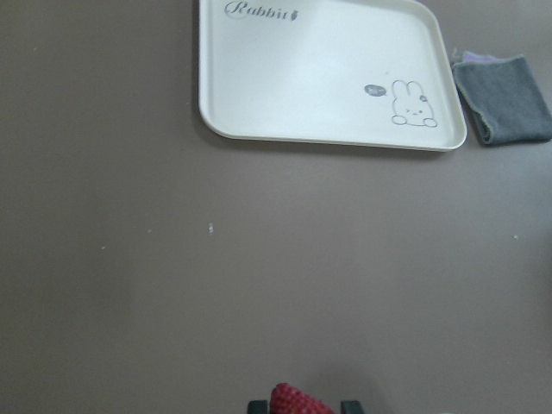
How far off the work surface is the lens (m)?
0.340 metres.
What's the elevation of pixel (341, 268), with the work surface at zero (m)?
0.000 metres.
